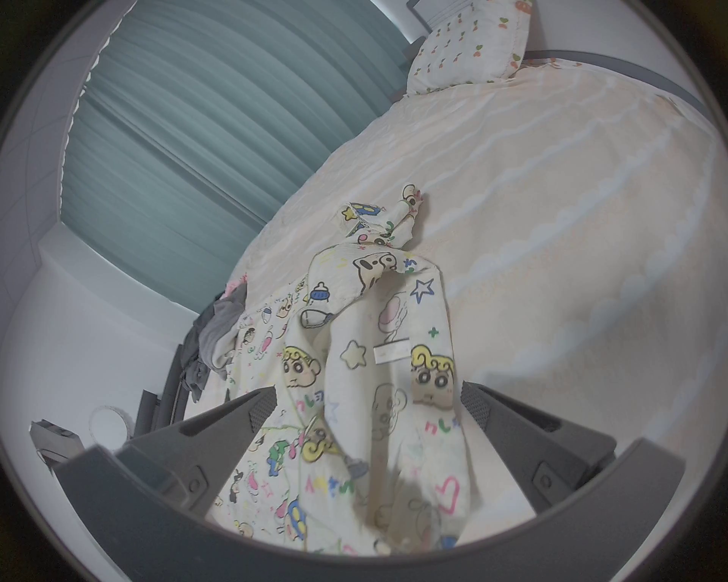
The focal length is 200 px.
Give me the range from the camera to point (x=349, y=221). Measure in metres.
0.267
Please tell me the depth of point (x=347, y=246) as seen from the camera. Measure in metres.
0.186
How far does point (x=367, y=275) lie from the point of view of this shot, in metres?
0.164
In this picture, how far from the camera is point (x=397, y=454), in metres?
0.099
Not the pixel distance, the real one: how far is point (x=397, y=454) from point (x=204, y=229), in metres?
2.028
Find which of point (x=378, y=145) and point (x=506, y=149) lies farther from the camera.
point (x=378, y=145)
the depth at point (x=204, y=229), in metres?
1.390
